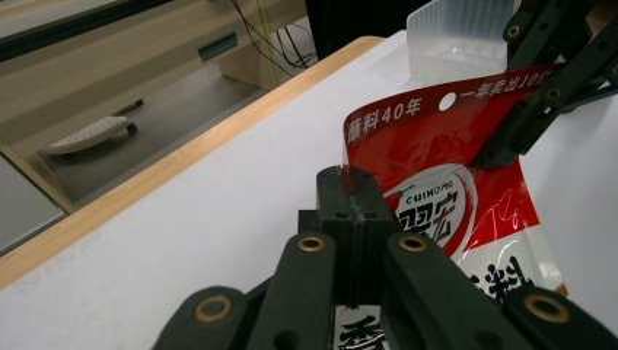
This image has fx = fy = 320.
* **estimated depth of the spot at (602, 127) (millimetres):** 349
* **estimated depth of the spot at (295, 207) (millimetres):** 334
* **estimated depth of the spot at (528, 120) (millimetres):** 145
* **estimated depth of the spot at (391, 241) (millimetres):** 73
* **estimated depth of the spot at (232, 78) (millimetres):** 2006
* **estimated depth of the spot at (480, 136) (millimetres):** 157
